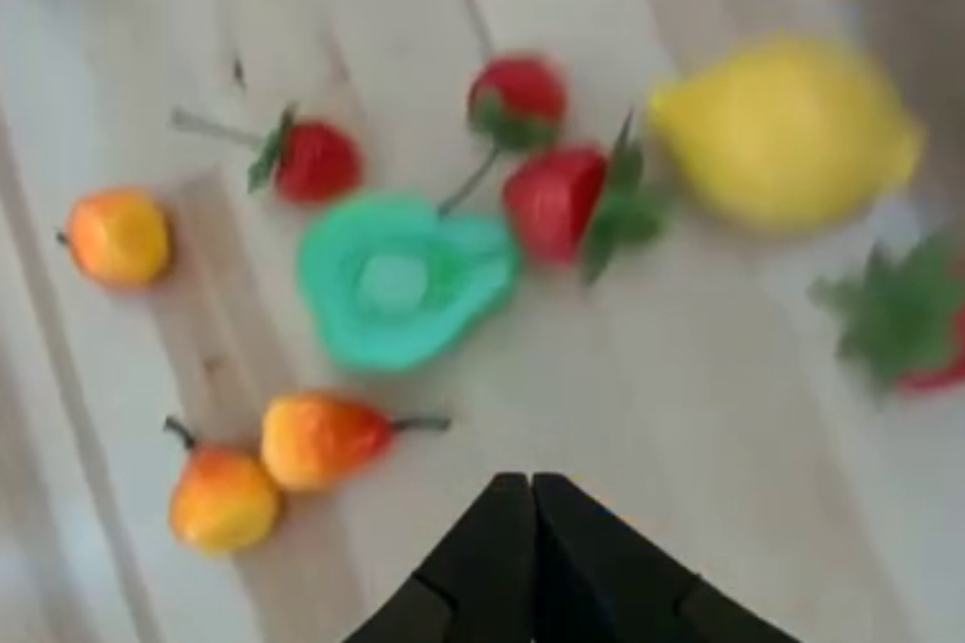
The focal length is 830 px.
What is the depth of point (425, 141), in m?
0.244
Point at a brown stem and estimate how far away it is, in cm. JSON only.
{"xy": [465, 192], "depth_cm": 24.1}
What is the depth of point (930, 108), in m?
0.208
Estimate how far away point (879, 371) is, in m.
0.207
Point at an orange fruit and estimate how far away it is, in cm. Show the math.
Location: (113, 236)
Opposite edges: (65, 238), (169, 238)
Size in the image = 169 - 65 = 104 px
Physical size ≈ 3.0 cm
Distance = focal length × physical size / size in the image = 830 × 3.0 / 104 = 23.9 cm
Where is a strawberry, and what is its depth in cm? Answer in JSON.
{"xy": [930, 338], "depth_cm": 18.3}
